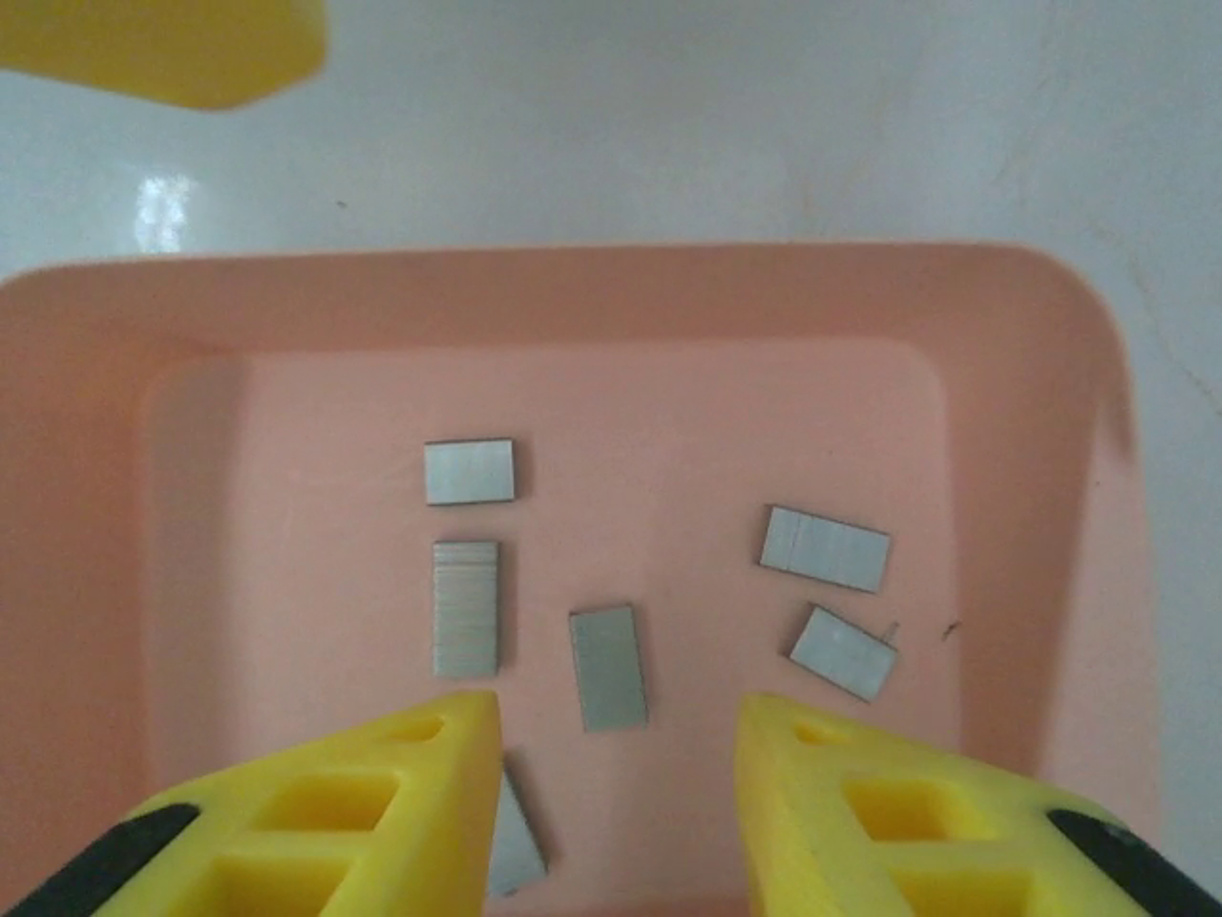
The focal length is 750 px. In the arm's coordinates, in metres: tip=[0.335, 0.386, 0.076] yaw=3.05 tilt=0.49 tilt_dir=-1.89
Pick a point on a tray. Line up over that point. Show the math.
Tray: at (1032, 423)
Where the gripper would land: (583, 628)
Error right in the picture ≈ 0.080 m
Error up in the picture ≈ 0.040 m
Picture right, in the arm's axes = (cos(yaw), sin(yaw)) = (cos(3.05), sin(3.05)) = (-0.996, 0.091)
Picture up, in the arm's axes = (-sin(yaw), cos(yaw)) = (-0.091, -0.996)
Move = error right × picture right + error up × picture up = 0.080 × (-0.996, 0.091) + 0.040 × (-0.091, -0.996) = (-0.083, -0.033) m
New position = tip + move = (0.335, 0.386) + (-0.083, -0.033) = (0.252, 0.353) m
Length of the move = √((-0.083)² + (-0.033)²) = 0.089 m
Already lined up (within 0.02 m)? 0.089 ≥ 0.02, so no
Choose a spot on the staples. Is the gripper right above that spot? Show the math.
Staples: at (518, 851)
Where the gripper would land: (583, 628)
Error right in the picture ≈ -0.012 m
Error up in the picture ≈ -0.042 m
Picture right, in the arm's axes = (cos(yaw), sin(yaw)) = (cos(3.05), sin(3.05)) = (-0.996, 0.091)
Picture up, in the arm's axes = (-sin(yaw), cos(yaw)) = (-0.091, -0.996)
Move = error right × picture right + error up × picture up = -0.012 × (-0.996, 0.091) + (-0.042) × (-0.091, -0.996) = (0.016, 0.041) m
New position = tip + move = (0.335, 0.386) + (0.016, 0.041) = (0.351, 0.427) m
Length of the move = √(0.016² + 0.041²) = 0.044 m
Lined up (within 0.02 m)? 0.044 ≥ 0.02, so no
